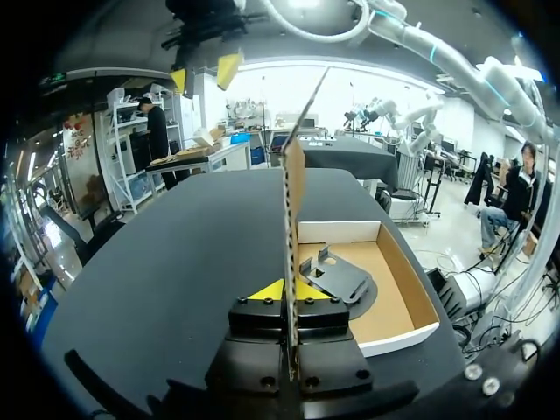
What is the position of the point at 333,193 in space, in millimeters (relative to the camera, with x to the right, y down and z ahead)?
(125, -62, 491)

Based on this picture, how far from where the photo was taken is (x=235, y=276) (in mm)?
249

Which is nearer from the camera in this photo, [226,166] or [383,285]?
[383,285]

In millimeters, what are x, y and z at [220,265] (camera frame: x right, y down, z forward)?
(-105, 77, 268)

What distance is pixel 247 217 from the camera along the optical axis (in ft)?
1.300

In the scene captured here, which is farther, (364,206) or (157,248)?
(364,206)

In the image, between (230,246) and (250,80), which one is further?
(250,80)

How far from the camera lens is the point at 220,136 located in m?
1.496

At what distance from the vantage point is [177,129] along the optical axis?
2949mm

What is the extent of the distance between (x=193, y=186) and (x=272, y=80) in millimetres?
4493

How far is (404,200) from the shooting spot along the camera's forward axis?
1.459m

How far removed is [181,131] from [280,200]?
12.320 ft

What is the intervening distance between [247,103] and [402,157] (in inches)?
160.35

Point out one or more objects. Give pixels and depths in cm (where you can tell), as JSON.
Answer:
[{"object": "tray", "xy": [411, 298], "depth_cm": 17.3}, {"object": "lid", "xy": [295, 187]}]

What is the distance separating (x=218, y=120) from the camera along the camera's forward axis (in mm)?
4159

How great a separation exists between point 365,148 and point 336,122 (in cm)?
349.0

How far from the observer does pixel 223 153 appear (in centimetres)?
149.4

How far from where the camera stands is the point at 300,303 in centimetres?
8.0
